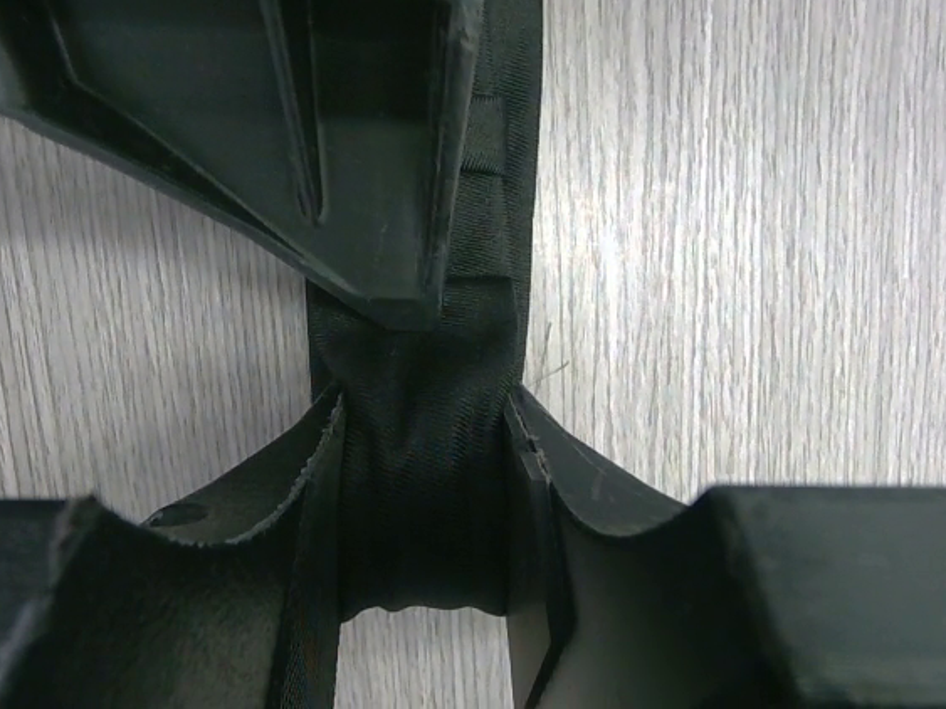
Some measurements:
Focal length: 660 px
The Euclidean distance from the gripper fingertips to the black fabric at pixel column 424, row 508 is three centimetres.
